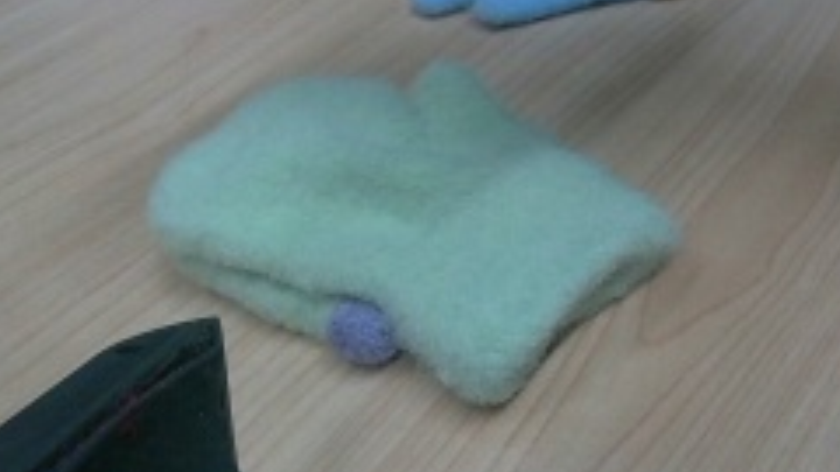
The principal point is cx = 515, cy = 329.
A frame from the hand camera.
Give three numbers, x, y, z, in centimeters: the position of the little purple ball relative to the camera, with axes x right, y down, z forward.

(-3.1, 0.0, 15.5)

